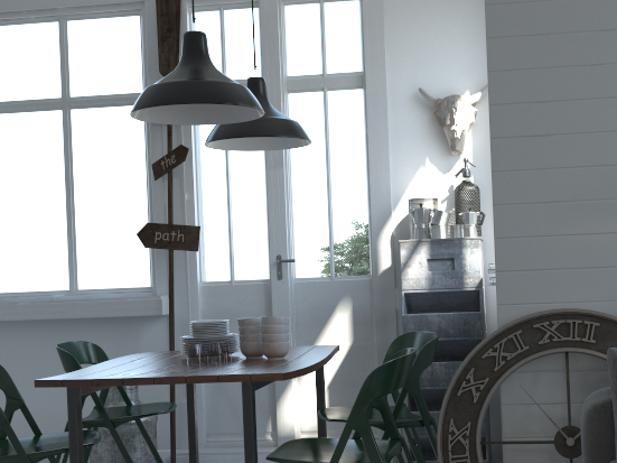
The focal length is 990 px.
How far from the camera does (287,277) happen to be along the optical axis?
694 centimetres

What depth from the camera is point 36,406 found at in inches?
287

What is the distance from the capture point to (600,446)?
3.77 metres

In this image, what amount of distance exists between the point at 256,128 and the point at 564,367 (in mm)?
2410

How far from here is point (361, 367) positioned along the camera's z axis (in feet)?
22.6

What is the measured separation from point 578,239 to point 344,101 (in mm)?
2999

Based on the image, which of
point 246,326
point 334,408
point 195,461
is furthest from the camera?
point 195,461

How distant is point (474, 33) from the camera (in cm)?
675

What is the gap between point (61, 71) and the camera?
741 cm

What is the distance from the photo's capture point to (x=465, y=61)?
6.76m

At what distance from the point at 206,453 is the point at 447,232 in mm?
2264

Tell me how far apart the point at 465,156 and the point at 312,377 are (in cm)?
186

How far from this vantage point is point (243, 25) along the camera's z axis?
7.14 metres

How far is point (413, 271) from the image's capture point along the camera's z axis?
613cm

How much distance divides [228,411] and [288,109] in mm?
2176

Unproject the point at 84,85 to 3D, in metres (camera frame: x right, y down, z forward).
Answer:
(-1.61, -1.05, 7.37)

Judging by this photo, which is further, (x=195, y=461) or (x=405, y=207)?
(x=405, y=207)

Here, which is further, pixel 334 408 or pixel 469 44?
pixel 469 44

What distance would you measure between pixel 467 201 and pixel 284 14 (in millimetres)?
1883

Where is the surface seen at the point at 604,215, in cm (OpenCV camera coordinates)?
(129, -7, 427)

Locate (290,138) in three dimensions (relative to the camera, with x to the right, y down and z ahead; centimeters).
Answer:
(-11, -59, 634)

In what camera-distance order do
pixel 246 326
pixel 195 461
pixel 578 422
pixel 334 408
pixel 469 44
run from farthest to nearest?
pixel 469 44 → pixel 195 461 → pixel 334 408 → pixel 246 326 → pixel 578 422

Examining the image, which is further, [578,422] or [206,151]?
[206,151]
